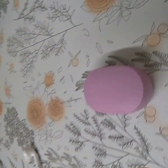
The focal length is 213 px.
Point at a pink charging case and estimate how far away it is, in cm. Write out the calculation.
Location: (117, 90)
Opposite edges: (84, 90), (153, 90)
Size in the image = 153 - 84 = 69 px
True size ~ 6.1 cm
Depth = focal length * true size / size in the image = 213 * 6.1 / 69 = 18.8 cm
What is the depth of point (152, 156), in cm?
18.2
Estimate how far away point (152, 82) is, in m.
0.179
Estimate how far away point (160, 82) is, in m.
0.174
